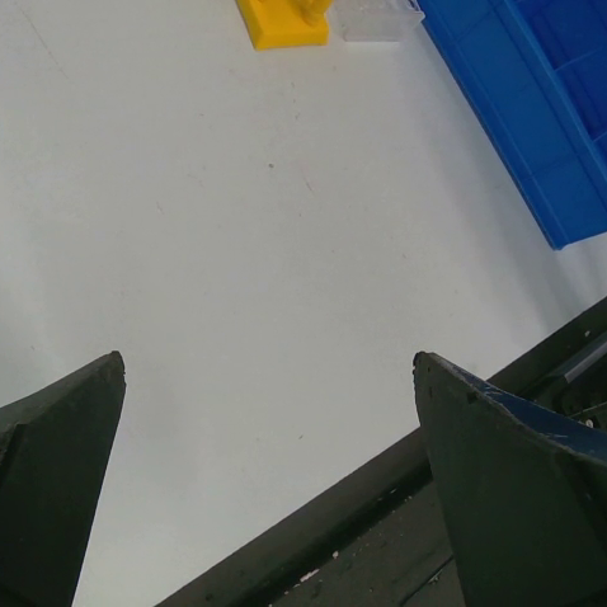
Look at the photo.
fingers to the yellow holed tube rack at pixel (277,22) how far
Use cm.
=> roughly 37.9 centimetres
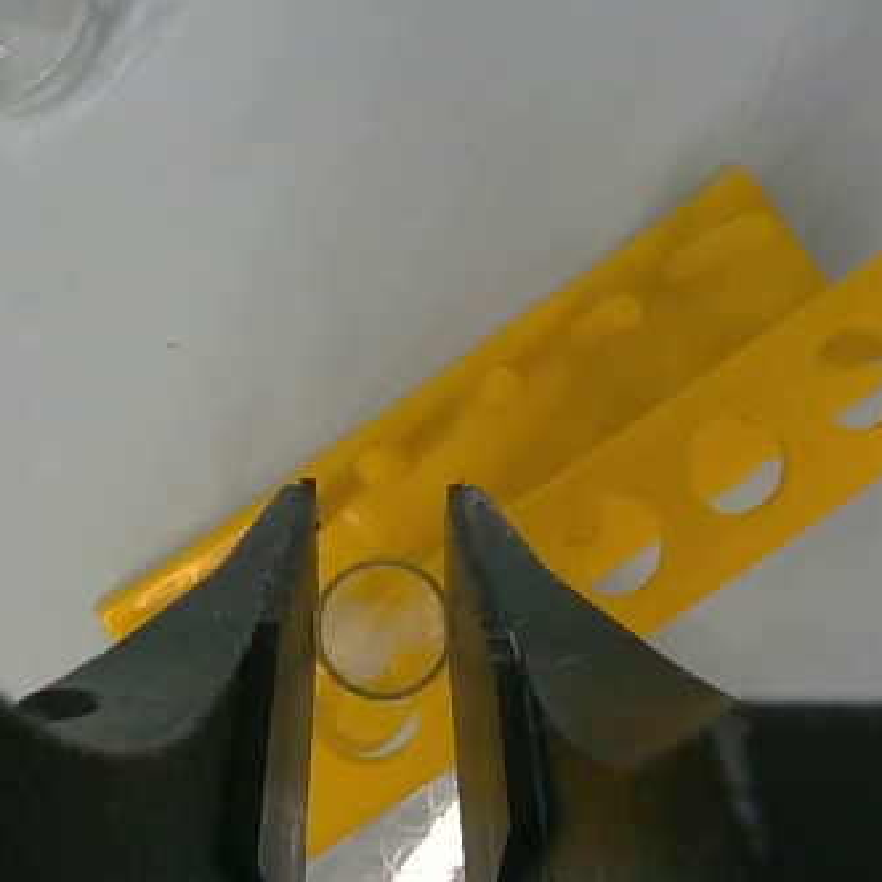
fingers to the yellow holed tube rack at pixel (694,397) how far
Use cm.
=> roughly 10.1 centimetres
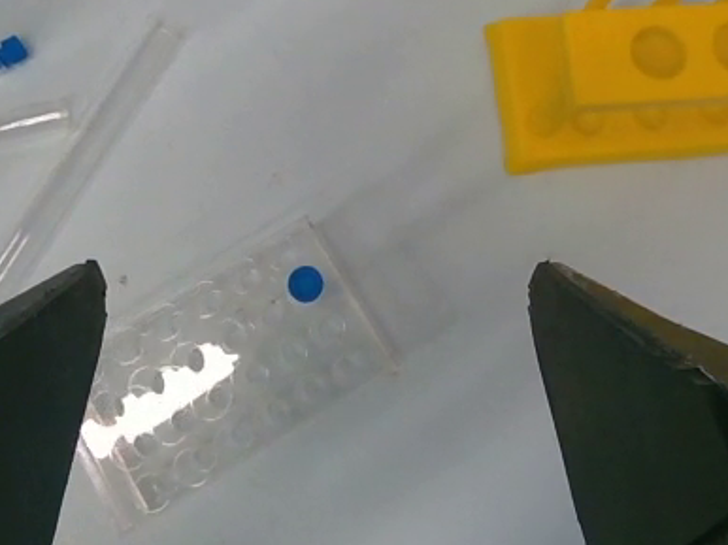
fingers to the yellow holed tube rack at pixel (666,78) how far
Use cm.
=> roughly 19.2 centimetres
